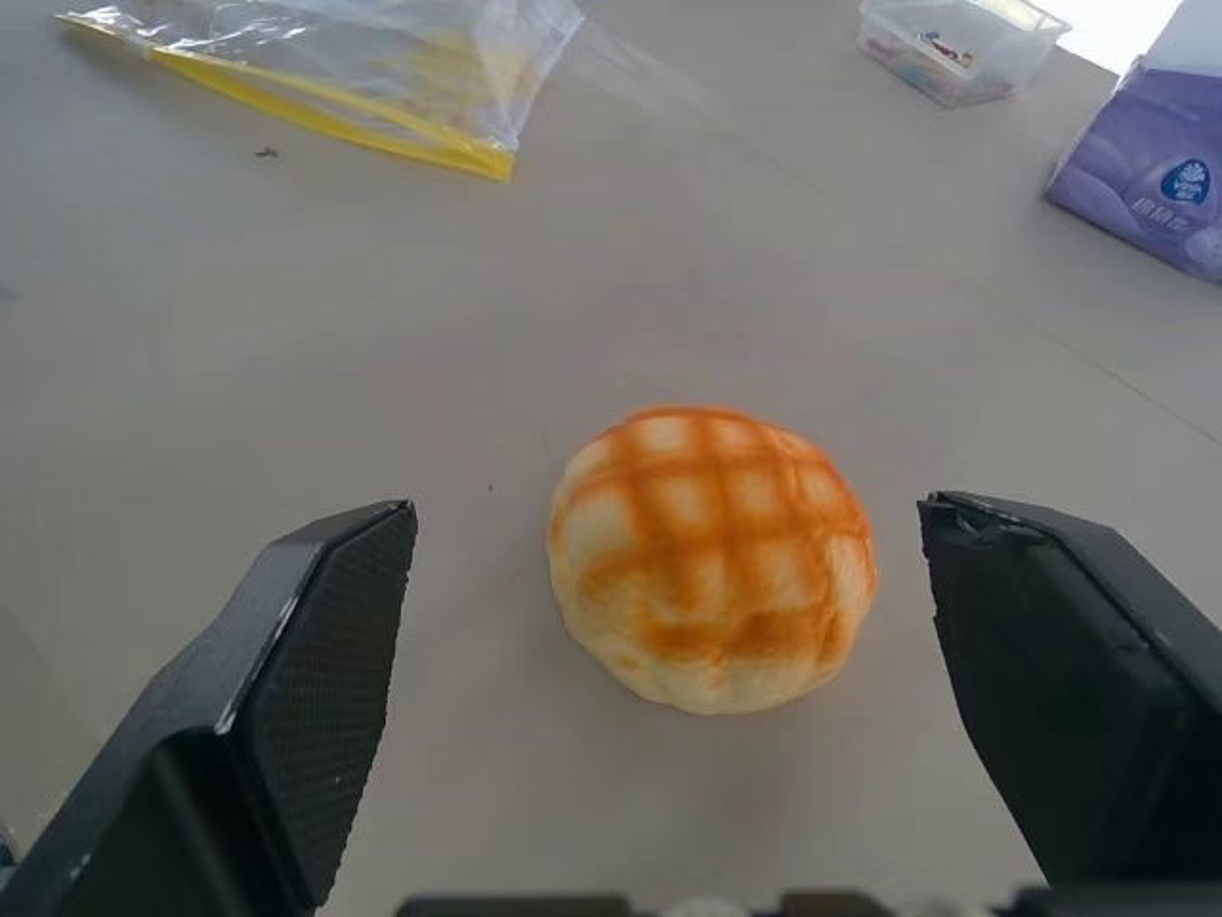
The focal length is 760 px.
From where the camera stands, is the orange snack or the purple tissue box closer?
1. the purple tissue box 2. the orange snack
2
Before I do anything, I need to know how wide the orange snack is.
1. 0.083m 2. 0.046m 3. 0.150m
1
